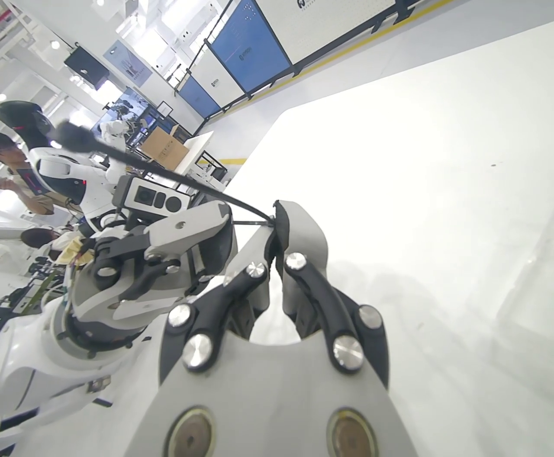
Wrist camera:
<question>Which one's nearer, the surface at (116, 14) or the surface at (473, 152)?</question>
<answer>The surface at (473, 152).</answer>
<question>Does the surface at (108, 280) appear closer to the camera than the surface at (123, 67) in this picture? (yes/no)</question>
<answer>Yes.</answer>
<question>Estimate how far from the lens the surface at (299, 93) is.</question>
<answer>~2.27m.</answer>
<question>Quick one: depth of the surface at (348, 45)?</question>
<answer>~2.08m.</answer>
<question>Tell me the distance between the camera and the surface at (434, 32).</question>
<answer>~1.37m.</answer>
